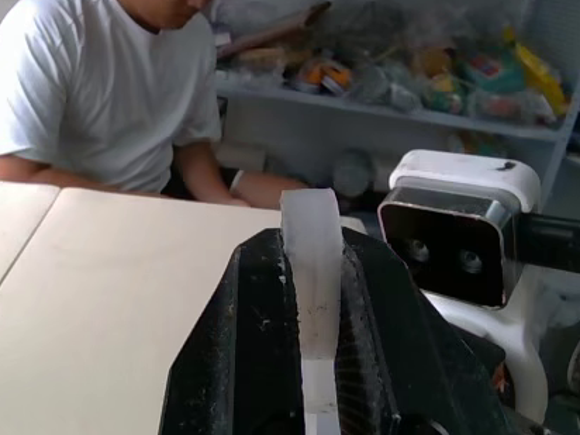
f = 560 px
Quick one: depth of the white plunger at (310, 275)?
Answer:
89 millimeters
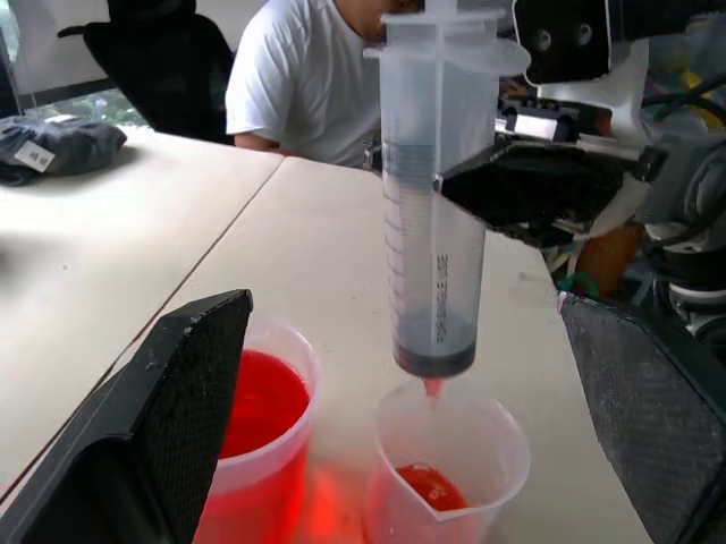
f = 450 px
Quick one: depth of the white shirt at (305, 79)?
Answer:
934 millimeters
